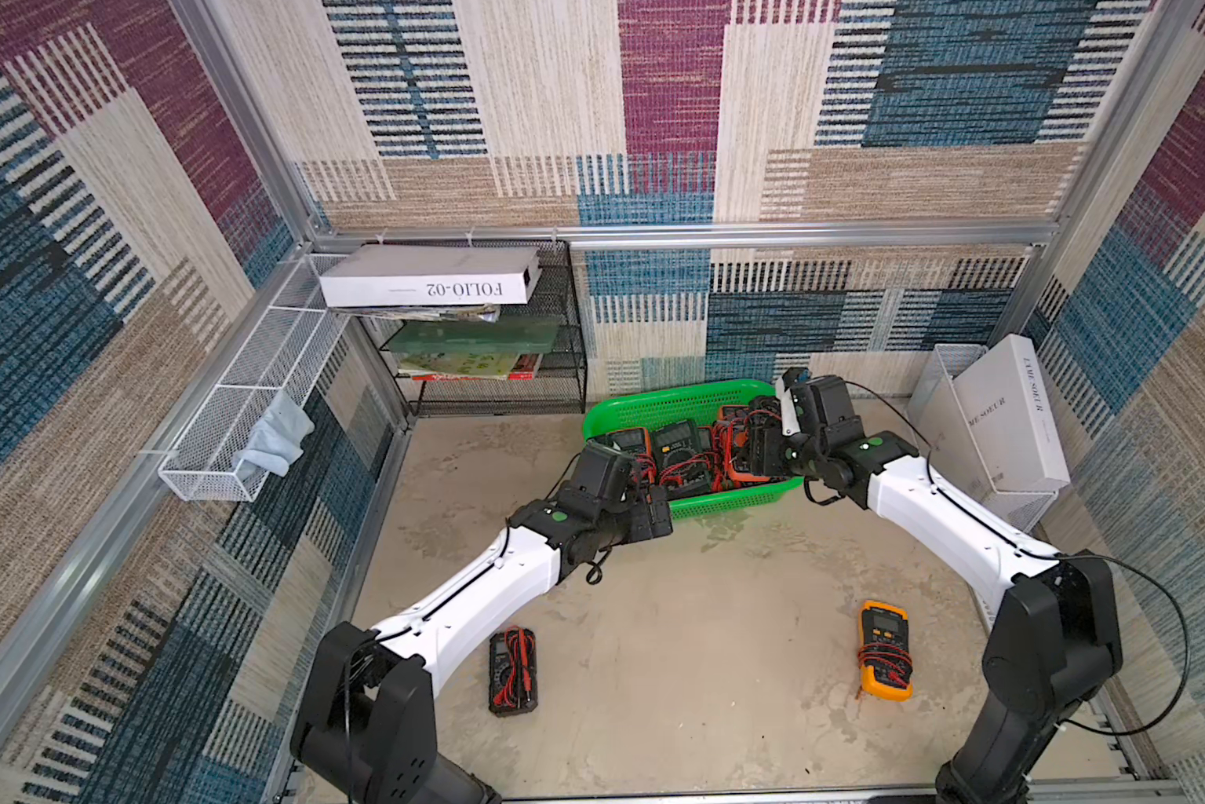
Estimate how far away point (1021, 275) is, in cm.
104.7
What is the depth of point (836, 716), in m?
0.848
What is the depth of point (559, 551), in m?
0.587
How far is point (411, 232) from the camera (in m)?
0.939
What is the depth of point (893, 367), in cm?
121.5
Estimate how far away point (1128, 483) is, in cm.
85.8
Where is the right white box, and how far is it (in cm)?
(1004, 401), 95.2 cm
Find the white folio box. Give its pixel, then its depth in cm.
(402, 275), 80.2 cm
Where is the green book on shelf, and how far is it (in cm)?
(451, 334), 101.0 cm
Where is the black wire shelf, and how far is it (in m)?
(529, 356), 1.066 m
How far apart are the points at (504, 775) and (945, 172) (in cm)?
107.8
